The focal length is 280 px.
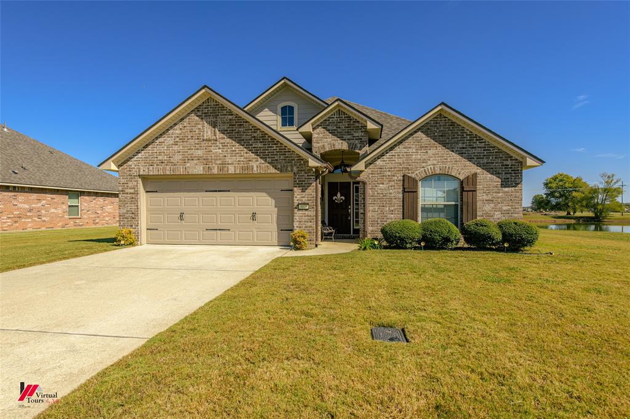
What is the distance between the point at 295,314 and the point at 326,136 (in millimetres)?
8952

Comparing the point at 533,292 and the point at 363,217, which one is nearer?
the point at 533,292

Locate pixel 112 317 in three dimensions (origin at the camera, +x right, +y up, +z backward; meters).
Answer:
(-2.93, -1.57, -4.09)

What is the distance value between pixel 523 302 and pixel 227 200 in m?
9.59

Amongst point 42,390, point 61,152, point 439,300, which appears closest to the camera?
point 42,390

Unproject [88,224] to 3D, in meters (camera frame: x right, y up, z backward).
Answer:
(-17.28, -1.17, -21.56)

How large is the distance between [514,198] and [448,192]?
7.41 feet

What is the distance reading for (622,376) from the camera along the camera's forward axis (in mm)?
2676

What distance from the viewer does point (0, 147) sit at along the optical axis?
19047 millimetres

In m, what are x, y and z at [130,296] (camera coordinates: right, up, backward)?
(-3.28, -1.55, -5.04)

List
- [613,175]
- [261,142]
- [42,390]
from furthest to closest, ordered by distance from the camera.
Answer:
[613,175] → [261,142] → [42,390]

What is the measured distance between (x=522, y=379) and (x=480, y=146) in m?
9.98

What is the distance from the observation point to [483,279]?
19.5ft

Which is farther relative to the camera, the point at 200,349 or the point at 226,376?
the point at 200,349

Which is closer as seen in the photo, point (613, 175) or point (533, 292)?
point (533, 292)

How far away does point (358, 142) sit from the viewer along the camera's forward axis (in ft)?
38.0

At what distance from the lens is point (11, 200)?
17.1 metres

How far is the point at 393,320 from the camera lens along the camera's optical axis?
3.88 metres

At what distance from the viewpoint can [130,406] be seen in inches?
89.5

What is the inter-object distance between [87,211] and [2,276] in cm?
1851

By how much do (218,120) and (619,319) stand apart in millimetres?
11624

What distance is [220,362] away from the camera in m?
2.88

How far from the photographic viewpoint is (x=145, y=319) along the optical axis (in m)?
4.06
